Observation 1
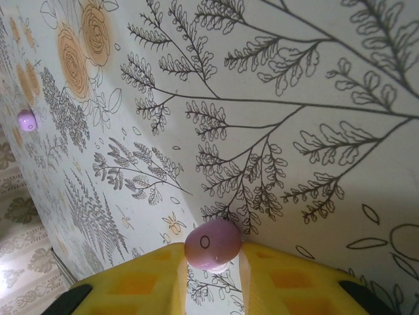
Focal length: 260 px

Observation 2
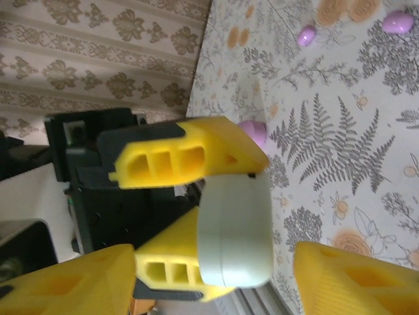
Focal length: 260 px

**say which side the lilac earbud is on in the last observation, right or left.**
right

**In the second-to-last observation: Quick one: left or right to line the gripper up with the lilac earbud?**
left

